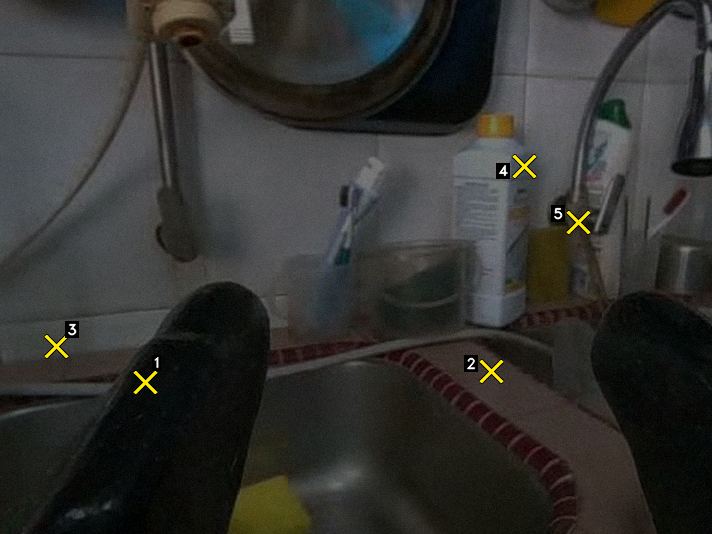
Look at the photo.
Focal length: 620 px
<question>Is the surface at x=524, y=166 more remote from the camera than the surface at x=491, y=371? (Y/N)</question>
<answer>Y</answer>
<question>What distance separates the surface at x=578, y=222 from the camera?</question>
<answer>27.8 inches</answer>
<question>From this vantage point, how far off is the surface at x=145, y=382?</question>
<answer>2.8 inches</answer>
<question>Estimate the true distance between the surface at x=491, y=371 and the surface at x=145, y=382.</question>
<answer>19.0 inches</answer>
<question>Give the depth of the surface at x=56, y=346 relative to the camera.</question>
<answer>22.1 inches</answer>
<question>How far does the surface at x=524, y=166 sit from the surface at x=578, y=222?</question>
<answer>5.5 inches</answer>
